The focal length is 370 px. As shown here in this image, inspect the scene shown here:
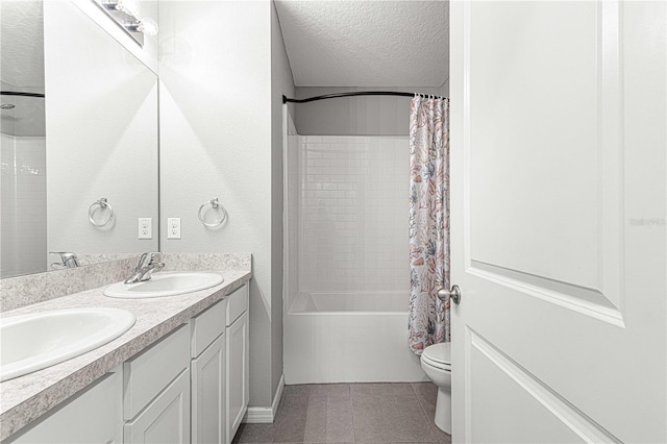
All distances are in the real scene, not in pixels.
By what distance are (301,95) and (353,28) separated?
3.81 feet

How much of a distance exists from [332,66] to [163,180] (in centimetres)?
172

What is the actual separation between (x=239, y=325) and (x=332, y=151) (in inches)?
82.3

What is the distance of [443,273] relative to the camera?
2496 mm

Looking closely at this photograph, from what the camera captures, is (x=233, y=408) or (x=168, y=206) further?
(x=168, y=206)

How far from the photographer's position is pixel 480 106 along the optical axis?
106cm

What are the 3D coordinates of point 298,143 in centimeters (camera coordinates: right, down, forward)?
(-32, -73, 345)

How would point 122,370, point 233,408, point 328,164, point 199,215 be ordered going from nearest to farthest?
1. point 122,370
2. point 233,408
3. point 199,215
4. point 328,164

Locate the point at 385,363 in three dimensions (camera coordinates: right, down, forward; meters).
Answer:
(0.36, 0.98, 2.61)

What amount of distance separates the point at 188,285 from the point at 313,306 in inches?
63.0

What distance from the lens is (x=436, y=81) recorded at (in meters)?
3.44

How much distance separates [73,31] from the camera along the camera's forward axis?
1.52m

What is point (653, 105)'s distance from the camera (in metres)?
0.52

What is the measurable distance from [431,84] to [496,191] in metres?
2.85

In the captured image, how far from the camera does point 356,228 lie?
357 cm

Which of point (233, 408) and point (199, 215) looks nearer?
point (233, 408)

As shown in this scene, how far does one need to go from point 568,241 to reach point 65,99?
5.71 ft

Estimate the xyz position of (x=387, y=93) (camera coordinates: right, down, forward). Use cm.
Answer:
(38, -92, 268)

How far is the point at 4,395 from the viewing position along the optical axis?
587mm

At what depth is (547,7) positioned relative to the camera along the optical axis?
751 millimetres

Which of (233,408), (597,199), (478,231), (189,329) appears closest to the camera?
(597,199)

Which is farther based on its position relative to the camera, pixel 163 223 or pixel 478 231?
pixel 163 223

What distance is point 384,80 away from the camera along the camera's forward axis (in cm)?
342
